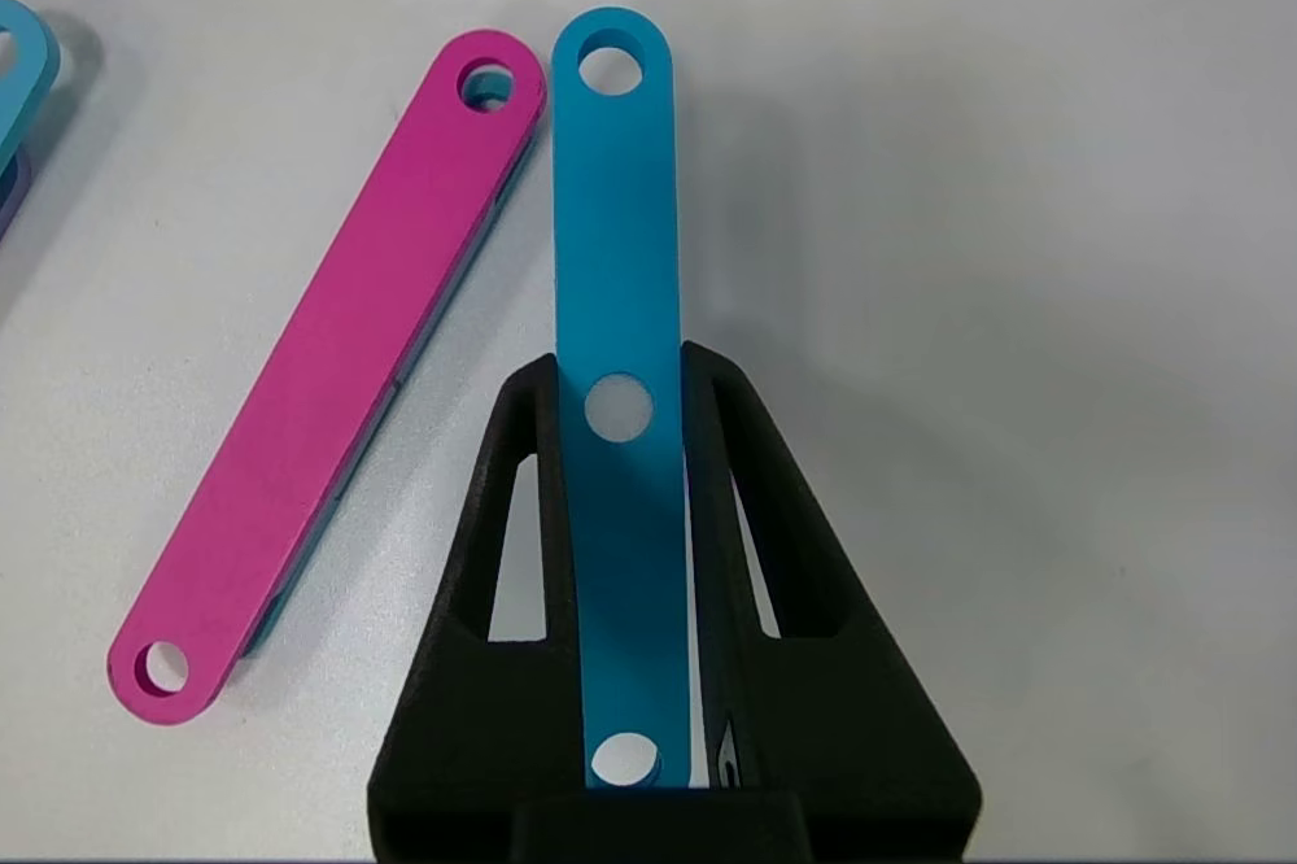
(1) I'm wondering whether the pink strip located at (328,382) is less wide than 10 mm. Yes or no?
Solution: no
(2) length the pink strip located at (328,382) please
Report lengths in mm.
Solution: 130 mm
